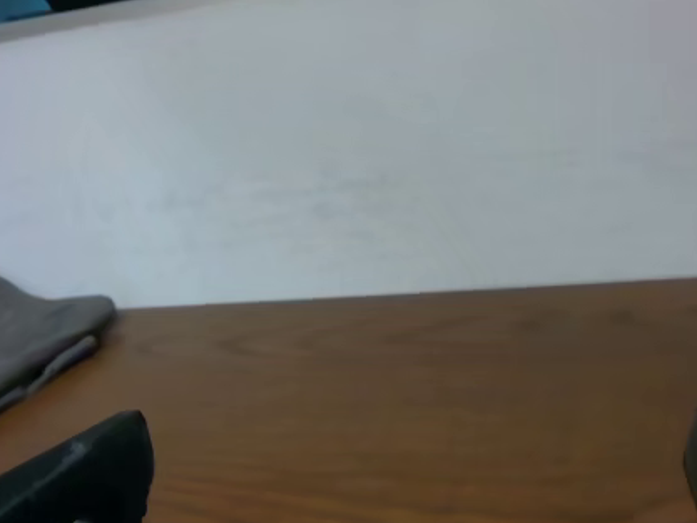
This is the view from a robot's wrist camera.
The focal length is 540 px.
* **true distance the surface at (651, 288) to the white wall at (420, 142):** 0.29 m.
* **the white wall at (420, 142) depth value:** 0.56 m.
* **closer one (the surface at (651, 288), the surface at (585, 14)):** The surface at (585, 14).
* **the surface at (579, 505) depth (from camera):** 0.33 m.
